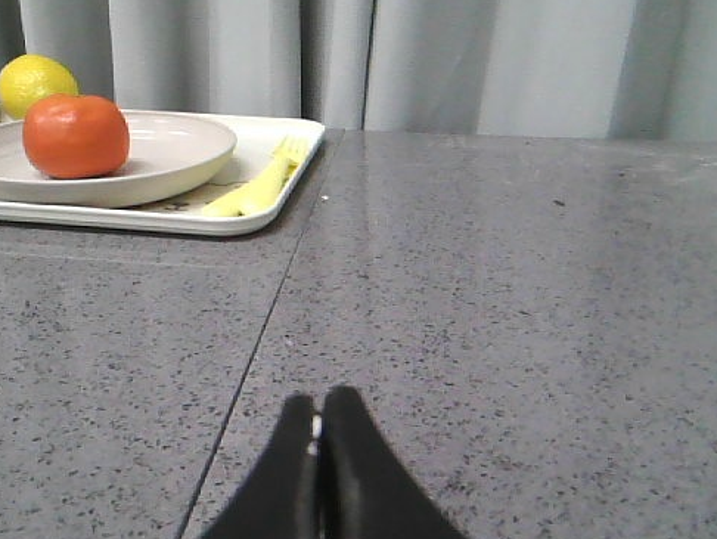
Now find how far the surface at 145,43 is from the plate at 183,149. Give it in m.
0.149

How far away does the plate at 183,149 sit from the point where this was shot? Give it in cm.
58.8

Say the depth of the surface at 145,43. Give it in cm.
66.7

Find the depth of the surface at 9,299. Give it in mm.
353

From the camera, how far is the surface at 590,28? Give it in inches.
24.7

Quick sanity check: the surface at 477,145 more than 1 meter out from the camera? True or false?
False.

